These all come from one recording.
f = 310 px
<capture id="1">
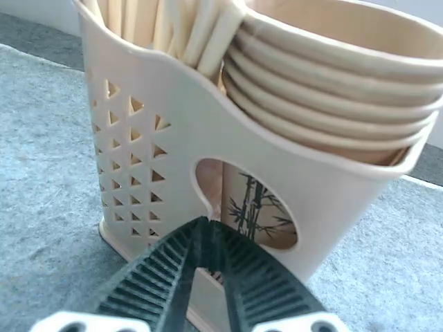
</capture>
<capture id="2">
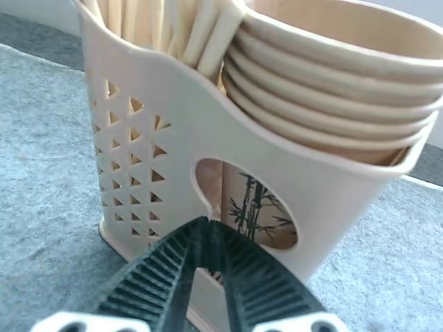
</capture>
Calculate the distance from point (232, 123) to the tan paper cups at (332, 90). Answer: 0.032 meters
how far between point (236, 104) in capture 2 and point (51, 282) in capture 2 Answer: 0.175 meters
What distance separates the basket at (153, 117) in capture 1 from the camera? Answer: 0.125 meters
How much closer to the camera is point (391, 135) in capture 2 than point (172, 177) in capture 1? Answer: 0.055 meters
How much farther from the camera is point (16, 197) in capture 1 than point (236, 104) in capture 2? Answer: 0.137 meters
